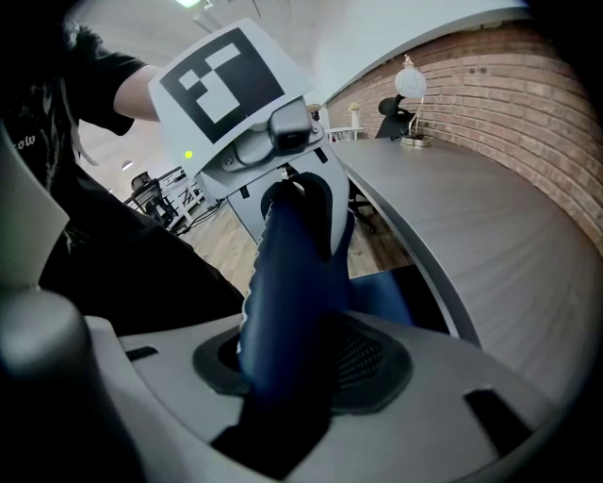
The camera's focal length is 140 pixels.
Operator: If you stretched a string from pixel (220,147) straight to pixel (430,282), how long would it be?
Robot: 21.6 centimetres
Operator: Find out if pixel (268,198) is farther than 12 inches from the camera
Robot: no
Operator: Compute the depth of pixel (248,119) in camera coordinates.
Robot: 6.4 centimetres
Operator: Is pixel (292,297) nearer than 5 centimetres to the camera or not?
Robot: no
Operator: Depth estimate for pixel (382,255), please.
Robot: 94.8 centimetres
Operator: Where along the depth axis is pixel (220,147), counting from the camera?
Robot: 6.8 centimetres
